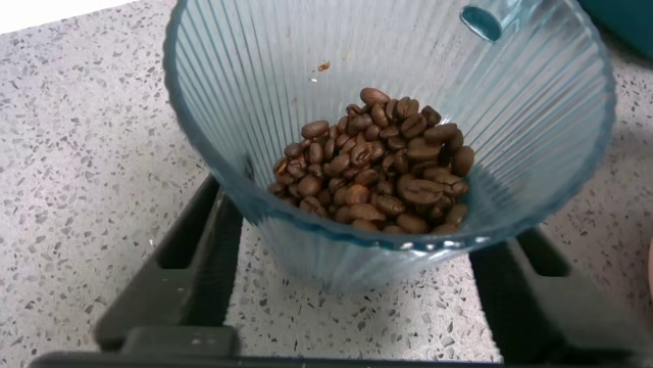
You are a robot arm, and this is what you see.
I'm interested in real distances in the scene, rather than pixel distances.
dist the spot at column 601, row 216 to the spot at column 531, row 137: 0.118 m.
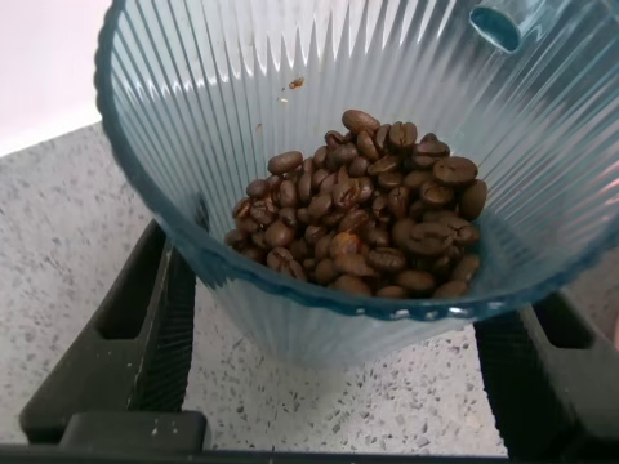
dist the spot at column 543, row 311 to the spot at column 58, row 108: 0.273 m.
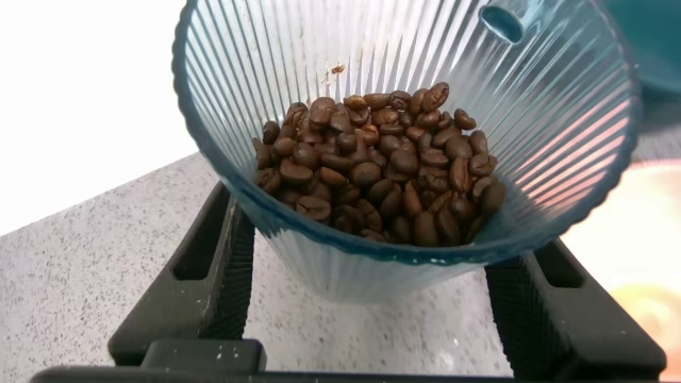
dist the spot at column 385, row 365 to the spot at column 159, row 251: 0.240 m.
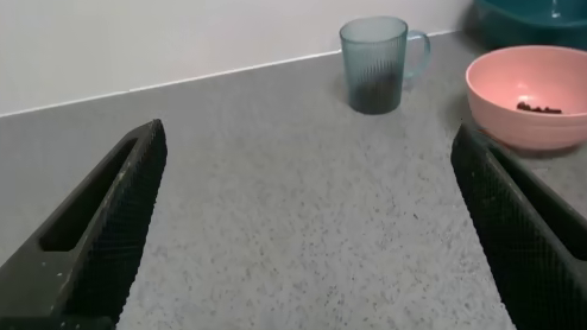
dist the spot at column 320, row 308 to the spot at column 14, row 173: 0.499 m.
